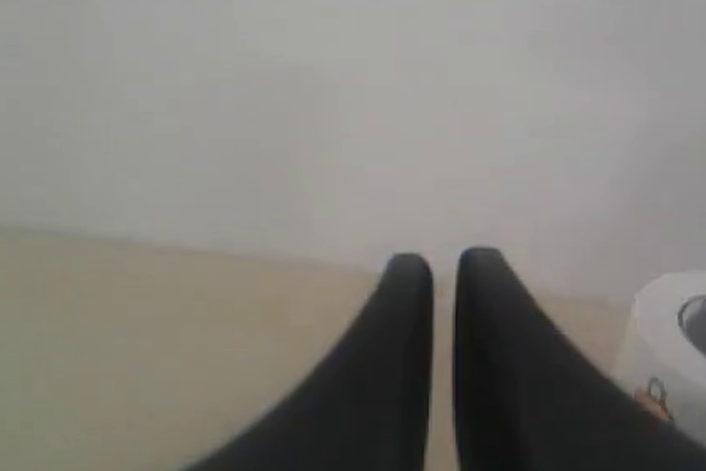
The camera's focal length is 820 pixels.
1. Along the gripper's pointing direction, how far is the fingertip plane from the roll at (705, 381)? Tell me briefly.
10.6cm more.
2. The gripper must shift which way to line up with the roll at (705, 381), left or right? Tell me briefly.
Right!
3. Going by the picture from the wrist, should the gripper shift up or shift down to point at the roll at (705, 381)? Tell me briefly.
Needs to go down.
